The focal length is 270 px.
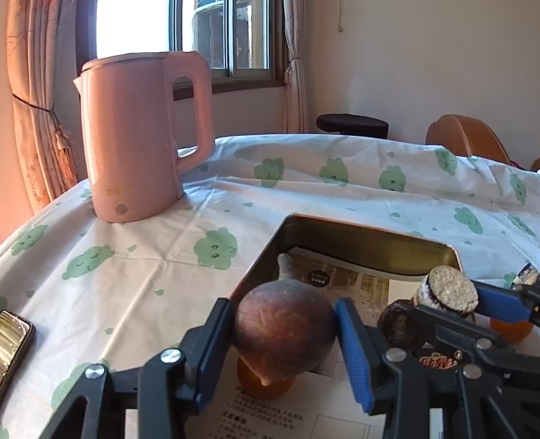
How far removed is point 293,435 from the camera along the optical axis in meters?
0.109

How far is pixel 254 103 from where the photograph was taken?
1842mm

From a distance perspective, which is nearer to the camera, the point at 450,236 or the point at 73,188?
the point at 450,236

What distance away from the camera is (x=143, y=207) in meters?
0.318

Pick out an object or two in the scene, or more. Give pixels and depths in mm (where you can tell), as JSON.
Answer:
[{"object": "pink kettle", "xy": [138, 134], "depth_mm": 287}, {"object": "stem", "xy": [285, 268], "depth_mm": 226}, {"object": "gold metal tray", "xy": [360, 235], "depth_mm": 214}, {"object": "orange fruit", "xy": [263, 387]}, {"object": "dark round fruit", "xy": [398, 323], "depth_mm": 128}]

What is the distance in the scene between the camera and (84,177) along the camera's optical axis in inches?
30.35

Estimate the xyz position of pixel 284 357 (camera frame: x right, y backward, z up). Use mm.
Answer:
(5, -91, -52)

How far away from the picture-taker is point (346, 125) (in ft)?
6.243

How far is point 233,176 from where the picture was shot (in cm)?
39.3

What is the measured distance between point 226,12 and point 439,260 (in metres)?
1.938

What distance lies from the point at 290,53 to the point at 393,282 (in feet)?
7.645

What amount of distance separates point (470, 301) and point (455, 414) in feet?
0.241

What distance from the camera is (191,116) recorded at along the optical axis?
1.329 m

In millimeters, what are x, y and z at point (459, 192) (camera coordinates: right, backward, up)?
(307, -354, 49)

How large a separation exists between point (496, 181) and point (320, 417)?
484mm

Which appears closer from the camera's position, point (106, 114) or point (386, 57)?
point (106, 114)

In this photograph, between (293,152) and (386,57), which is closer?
(293,152)

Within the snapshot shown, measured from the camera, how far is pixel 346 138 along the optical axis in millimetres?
417
